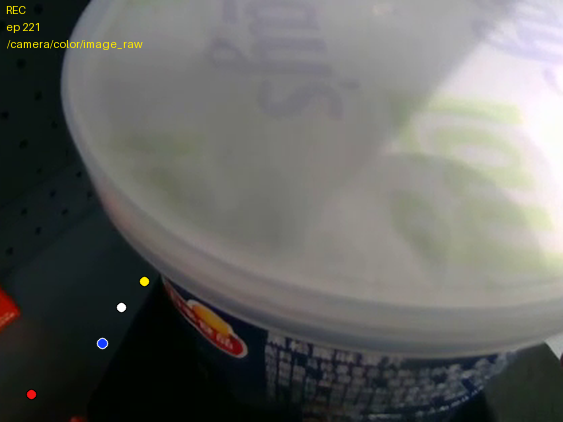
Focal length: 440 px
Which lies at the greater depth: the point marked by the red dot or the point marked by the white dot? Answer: The point marked by the white dot.
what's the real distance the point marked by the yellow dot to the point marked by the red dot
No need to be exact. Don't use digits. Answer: Four inches.
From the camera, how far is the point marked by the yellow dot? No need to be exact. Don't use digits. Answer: Thirteen inches.
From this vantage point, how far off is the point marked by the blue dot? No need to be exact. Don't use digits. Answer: Twelve inches.
